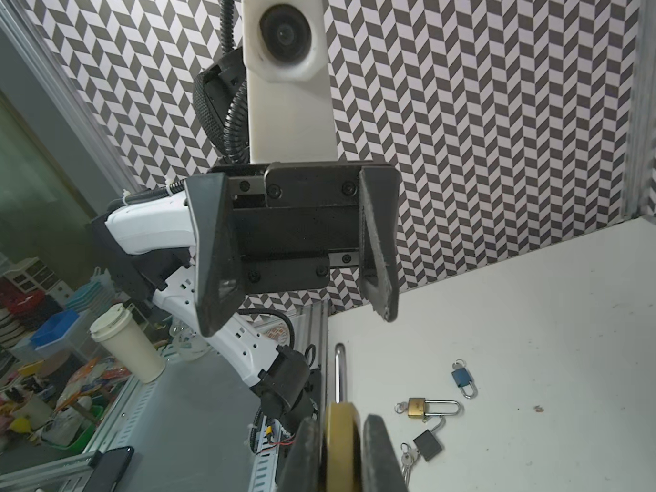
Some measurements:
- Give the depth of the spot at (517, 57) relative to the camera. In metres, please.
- 0.580 m
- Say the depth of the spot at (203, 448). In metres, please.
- 0.584 m
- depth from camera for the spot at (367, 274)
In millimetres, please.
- 173 mm
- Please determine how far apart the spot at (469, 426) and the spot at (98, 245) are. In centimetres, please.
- 54.9 cm
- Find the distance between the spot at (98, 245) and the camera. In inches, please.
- 15.5 in
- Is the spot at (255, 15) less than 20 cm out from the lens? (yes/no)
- Yes
